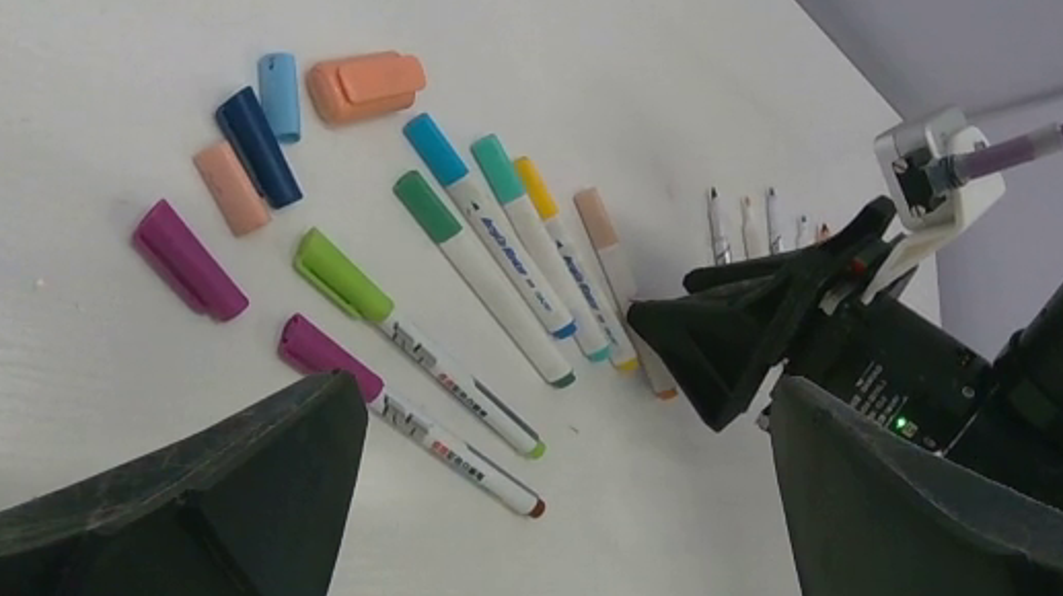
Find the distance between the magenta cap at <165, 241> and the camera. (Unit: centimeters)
Its depth is about 24.3 centimeters.
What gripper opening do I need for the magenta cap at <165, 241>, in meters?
0.015 meters, roughly.
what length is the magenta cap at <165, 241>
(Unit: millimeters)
Roughly 40 millimeters at its longest.
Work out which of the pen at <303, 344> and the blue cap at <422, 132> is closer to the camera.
The pen, by the look of it.
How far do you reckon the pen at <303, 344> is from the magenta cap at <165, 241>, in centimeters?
~5.5 centimeters
